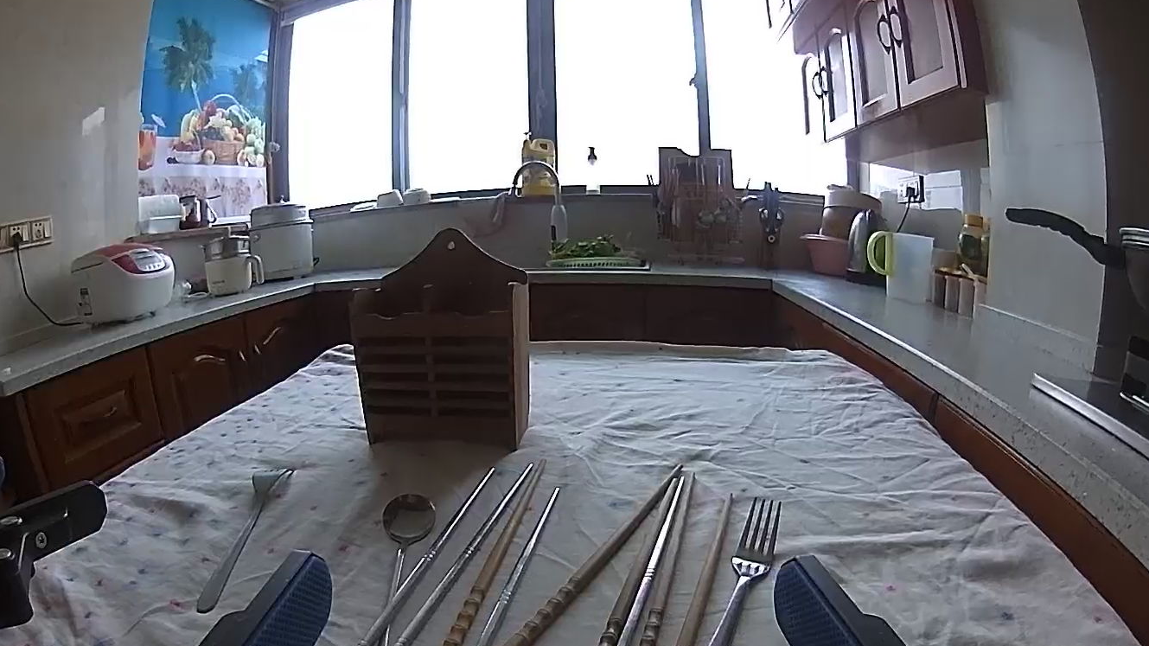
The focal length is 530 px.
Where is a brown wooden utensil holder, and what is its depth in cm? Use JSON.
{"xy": [444, 354], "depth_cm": 43.0}
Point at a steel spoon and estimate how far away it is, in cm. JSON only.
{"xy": [408, 517], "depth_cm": 32.8}
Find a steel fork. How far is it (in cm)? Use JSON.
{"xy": [241, 544], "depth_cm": 29.8}
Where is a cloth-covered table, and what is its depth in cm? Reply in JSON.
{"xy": [928, 501], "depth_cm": 31.6}
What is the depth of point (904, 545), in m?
0.27
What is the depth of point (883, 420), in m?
0.47
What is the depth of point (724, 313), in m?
1.40
